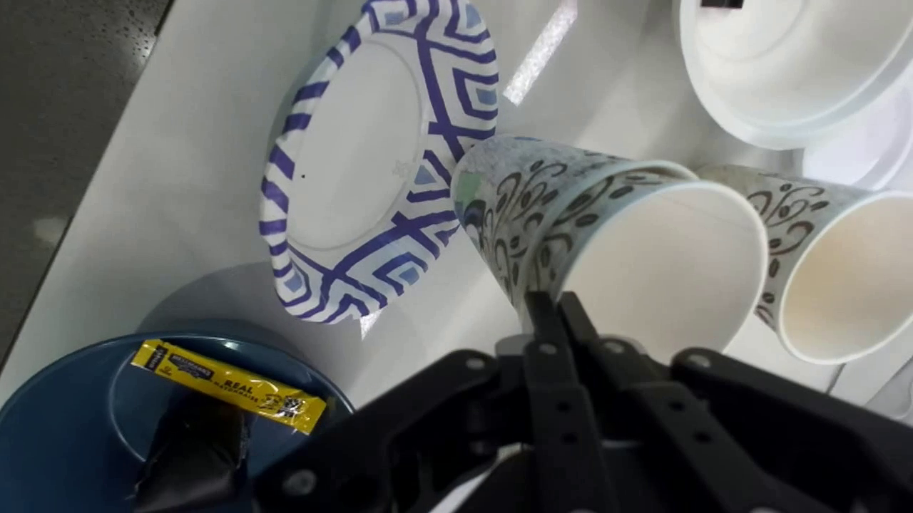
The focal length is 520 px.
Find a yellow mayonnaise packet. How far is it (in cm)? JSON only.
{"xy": [229, 388], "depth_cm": 30.8}
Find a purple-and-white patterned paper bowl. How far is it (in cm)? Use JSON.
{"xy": [356, 157], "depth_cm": 27.8}
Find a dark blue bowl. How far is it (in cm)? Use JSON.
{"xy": [49, 412], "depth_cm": 26.1}
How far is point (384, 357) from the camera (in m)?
0.338
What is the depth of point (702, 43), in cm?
29.2
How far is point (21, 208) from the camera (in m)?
1.074
